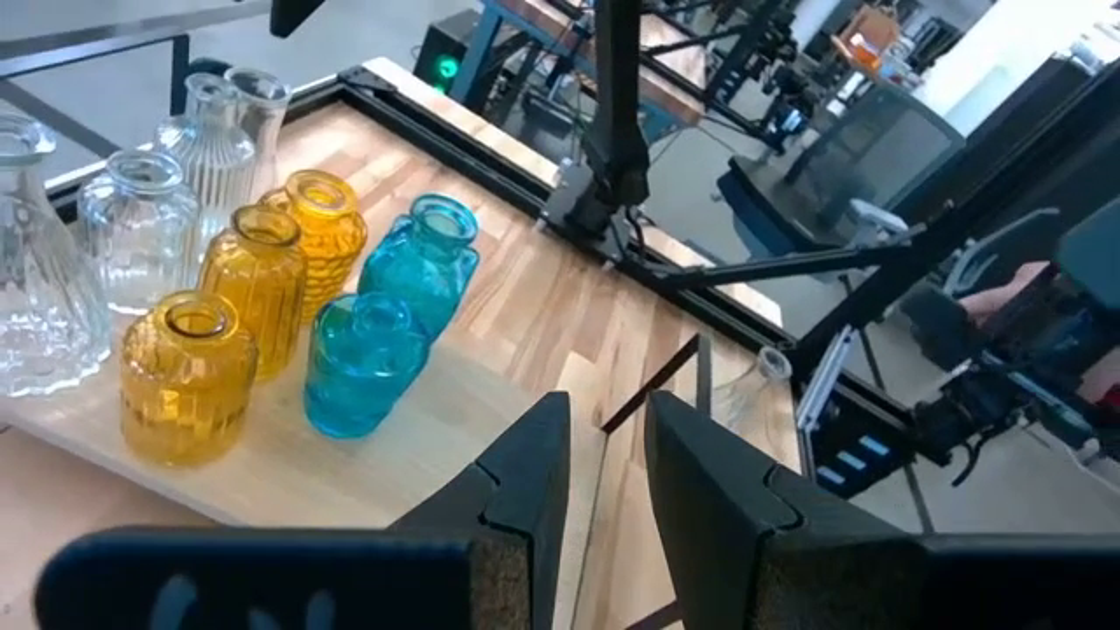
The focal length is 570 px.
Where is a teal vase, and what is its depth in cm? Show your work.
Location: (422, 263)
Opposite edges: (388, 233), (466, 284)
Size in pixels = sqrt((466 - 388)**2 + (284 - 233)**2) = 93 px
True size ~ 6.1 cm
Depth = focal length * true size / size in pixels = 570 * 6.1 / 93 = 37.4 cm
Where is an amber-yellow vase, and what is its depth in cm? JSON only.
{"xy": [188, 349], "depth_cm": 26.6}
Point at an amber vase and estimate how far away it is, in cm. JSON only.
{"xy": [317, 195], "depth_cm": 37.1}
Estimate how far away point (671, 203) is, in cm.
282.8
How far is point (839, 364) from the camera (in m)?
0.761
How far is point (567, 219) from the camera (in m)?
0.769
